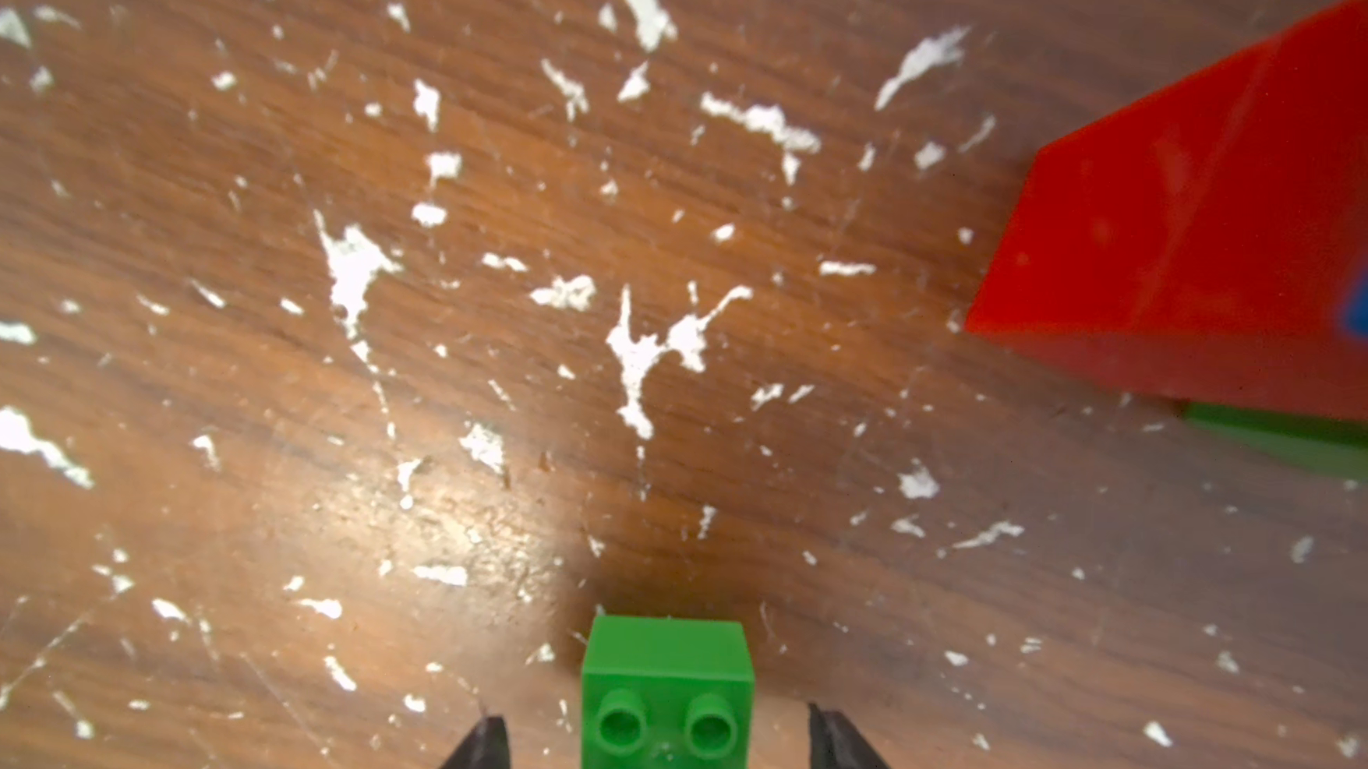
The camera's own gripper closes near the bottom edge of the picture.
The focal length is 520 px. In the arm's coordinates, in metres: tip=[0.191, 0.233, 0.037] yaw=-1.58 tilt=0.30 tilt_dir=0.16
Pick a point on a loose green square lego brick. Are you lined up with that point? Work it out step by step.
Loose green square lego brick: pixel (666, 725)
Going straight down, the gripper lands at: (649, 749)
Gap right in the picture: about 0.003 m
Gap up in the picture: about 0.004 m
Picture right, in the arm's axes = (cos(yaw), sin(yaw)) = (cos(-1.58), sin(-1.58)) = (-0.009, -1.000)
Picture up, in the arm's axes = (-sin(yaw), cos(yaw)) = (1.000, -0.009)
Move = gap right * picture right + gap up * picture up = 0.003 * (-0.009, -1.000) + 0.004 * (1.000, -0.009) = (0.004, -0.003) m
New position = tip + move = (0.191, 0.233) + (0.004, -0.003) = (0.195, 0.230) m
Length of the move = sqrt(0.004^2 + (-0.003)^2) = 0.005 m
Lined up (within 0.02 m)? 0.005 < 0.02, so yes
